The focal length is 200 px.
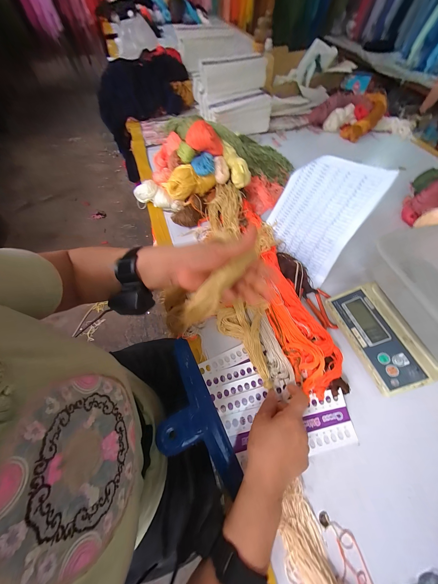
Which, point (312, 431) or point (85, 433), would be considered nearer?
point (85, 433)

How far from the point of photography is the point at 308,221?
47.7 centimetres

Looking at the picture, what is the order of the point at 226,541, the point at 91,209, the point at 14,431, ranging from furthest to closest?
the point at 91,209, the point at 226,541, the point at 14,431

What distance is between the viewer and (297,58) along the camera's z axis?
919 mm

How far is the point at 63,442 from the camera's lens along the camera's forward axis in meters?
0.18

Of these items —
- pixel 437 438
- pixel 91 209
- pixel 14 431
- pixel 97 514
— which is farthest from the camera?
pixel 91 209

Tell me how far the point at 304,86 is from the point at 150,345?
1.26 m

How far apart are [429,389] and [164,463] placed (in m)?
0.54

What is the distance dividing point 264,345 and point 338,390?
0.491ft

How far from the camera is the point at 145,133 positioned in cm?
81.1

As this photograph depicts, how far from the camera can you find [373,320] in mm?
400

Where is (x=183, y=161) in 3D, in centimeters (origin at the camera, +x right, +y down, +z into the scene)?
(-9.1, -33.3, 50.7)

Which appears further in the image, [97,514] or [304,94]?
[304,94]

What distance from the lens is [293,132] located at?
2.844 ft

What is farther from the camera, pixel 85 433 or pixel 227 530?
pixel 227 530

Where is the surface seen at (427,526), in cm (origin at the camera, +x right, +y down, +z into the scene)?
(31.2, 35.0, 29.7)

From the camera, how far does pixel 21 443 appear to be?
147 millimetres

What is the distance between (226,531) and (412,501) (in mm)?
314

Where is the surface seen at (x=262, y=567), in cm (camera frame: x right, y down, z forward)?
(4.6, 28.8, 20.8)

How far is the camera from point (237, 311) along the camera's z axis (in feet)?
1.40

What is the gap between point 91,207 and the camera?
1.48 meters

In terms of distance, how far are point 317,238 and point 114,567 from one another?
1.864 ft

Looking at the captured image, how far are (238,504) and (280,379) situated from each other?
186mm
